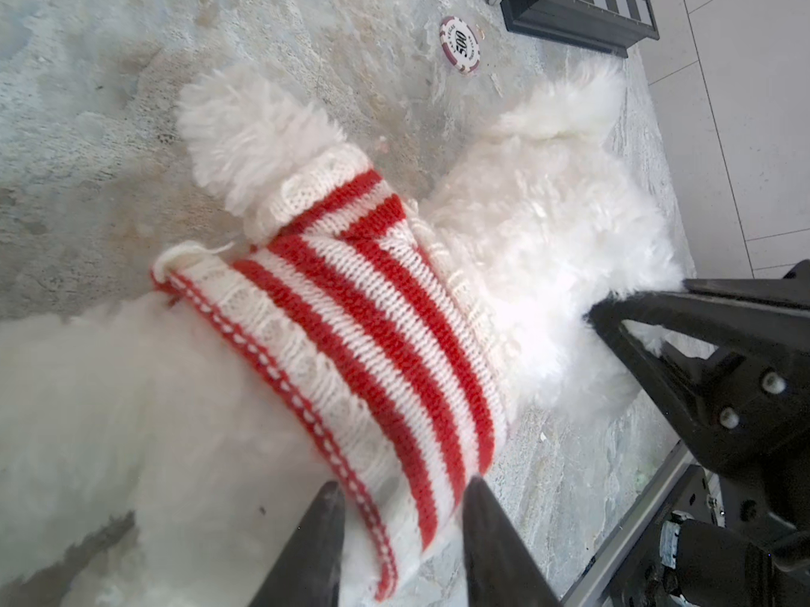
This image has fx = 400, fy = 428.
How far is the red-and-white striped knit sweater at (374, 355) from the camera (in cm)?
11.3
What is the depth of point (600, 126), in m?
0.164
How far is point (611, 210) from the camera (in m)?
0.150
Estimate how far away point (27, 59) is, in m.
0.155
